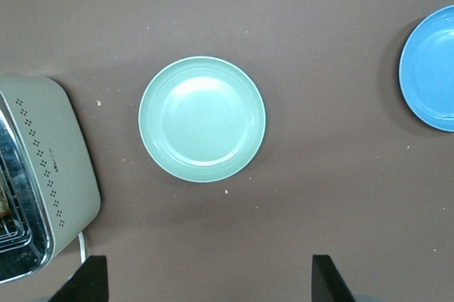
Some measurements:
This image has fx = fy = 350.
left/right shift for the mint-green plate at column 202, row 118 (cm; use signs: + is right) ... -4
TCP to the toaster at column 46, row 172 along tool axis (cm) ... 26
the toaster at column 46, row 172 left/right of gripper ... left
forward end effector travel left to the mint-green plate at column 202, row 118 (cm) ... 40
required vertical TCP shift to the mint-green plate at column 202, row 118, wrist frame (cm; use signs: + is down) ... -5
